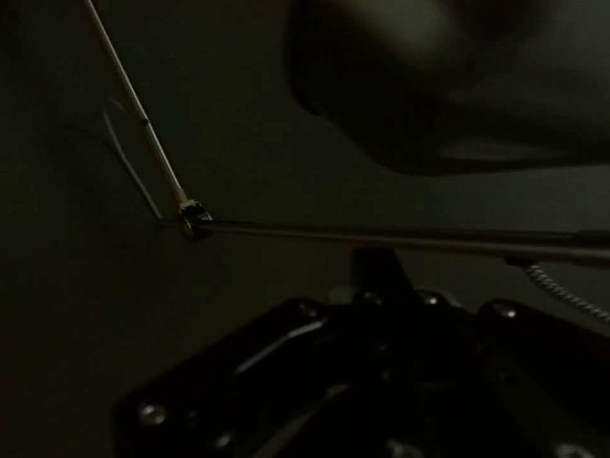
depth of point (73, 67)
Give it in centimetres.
It's about 81 centimetres away.

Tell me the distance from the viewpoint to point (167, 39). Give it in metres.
Close to 0.85 metres.

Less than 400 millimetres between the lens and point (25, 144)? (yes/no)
no

